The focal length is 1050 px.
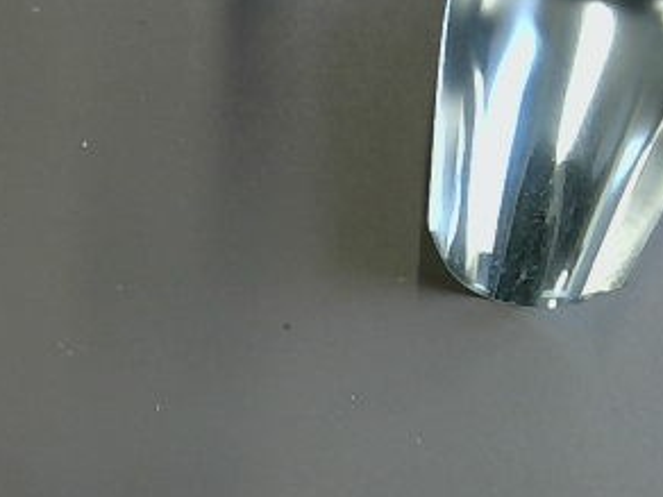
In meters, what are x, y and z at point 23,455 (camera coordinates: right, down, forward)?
(-0.105, 0.070, 0.349)

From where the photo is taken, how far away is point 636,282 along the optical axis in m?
0.37

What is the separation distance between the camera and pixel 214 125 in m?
0.37

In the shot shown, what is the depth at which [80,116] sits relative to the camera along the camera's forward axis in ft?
1.22

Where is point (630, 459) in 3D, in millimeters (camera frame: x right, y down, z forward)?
(101, 72, 357)

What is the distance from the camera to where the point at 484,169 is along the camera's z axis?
35.2cm

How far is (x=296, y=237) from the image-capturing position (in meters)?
0.37

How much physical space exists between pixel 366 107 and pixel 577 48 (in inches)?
2.89

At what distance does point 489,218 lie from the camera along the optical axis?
353 millimetres

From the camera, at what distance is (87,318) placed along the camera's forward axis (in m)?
0.36

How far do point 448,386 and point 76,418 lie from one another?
12.8 cm

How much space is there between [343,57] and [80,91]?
0.09 m

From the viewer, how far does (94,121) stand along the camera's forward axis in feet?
1.22

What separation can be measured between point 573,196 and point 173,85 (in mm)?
144

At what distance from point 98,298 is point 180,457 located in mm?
62

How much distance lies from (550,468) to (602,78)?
0.13 meters

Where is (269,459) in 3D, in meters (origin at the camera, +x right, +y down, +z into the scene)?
(-0.021, 0.072, 0.352)

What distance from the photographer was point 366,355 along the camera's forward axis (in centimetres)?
36.0
